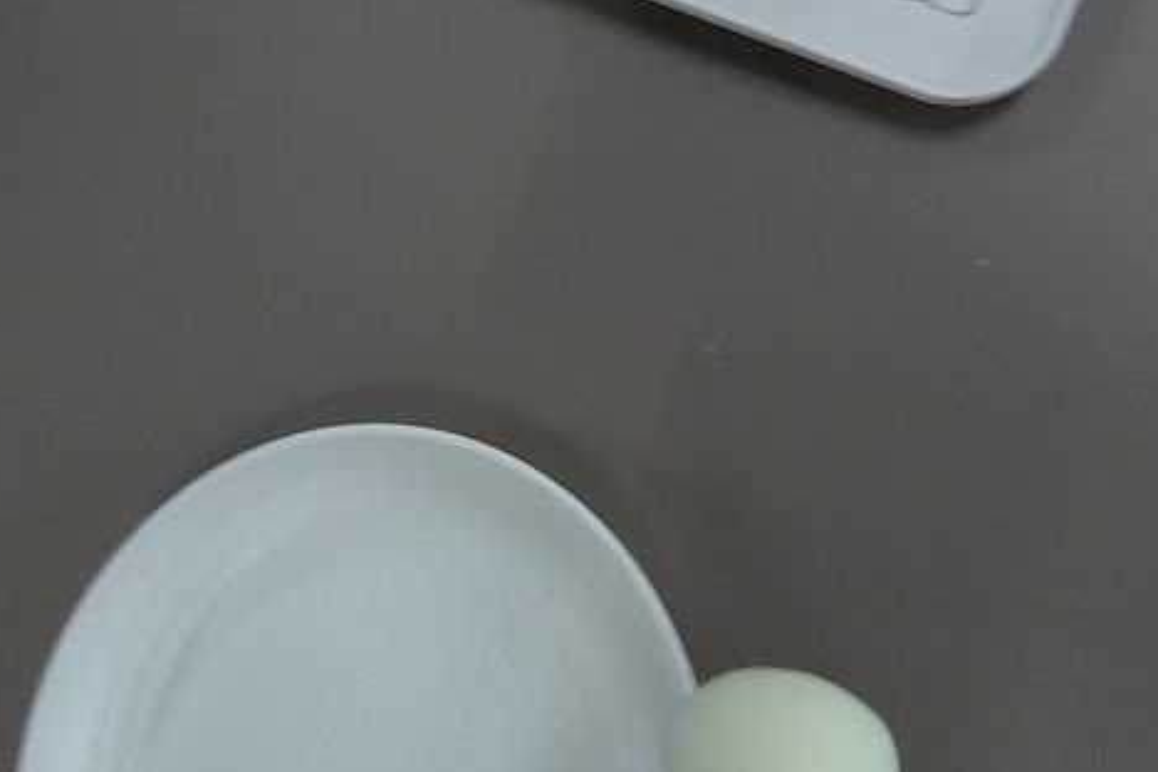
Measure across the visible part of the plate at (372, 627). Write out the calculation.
Actual size ≈ 17.3 cm
Opposite edges: (68, 626), (671, 626)
Apparent size = 671 - 68 = 603 px
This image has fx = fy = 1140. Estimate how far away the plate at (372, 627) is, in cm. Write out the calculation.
Depth = focal length × actual size / apparent size = 1140 × 17.3 / 603 = 32.7 cm
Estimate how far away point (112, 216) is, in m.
0.400
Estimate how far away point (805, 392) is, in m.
0.342
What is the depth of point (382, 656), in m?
0.327
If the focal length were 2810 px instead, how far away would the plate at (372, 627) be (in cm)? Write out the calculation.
Depth = focal length × actual size / apparent size = 2810 × 17.3 / 603 = 80.6 cm
